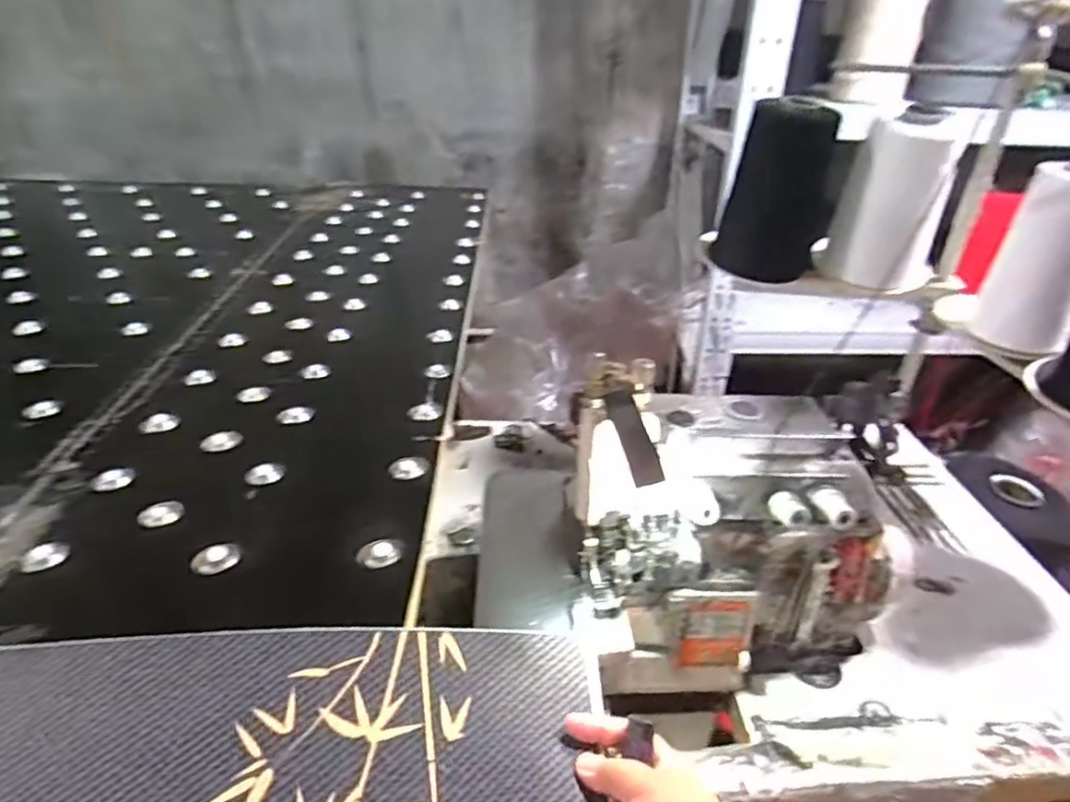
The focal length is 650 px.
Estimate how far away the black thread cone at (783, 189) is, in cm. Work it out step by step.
Edges: (815, 98), (754, 282)
Actual span: about 20.2 cm
Span in pixels = sqrt((815 - 754)^2 + (282 - 98)^2) = 194 px
Distance from the camera = focal length * actual span / span in pixels = 650 * 20.2 / 194 = 67.7 cm
